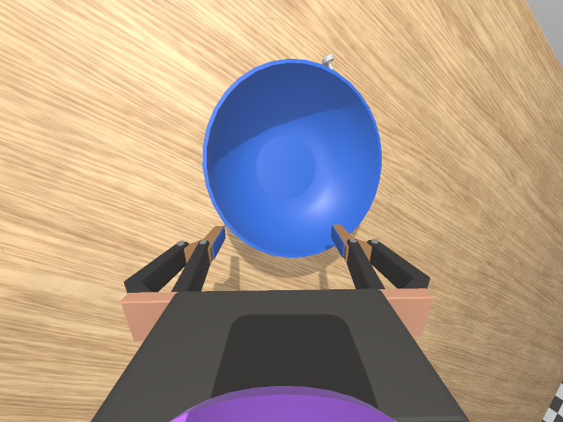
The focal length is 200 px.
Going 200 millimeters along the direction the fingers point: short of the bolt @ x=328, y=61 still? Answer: nope
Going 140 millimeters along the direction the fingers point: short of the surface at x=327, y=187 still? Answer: nope
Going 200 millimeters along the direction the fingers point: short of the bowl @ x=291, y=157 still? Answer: nope
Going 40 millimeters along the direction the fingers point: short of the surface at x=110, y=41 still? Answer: yep
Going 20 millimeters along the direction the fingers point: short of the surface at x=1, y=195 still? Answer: nope
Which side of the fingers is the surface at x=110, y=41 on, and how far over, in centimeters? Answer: 14.1 centimeters to the left
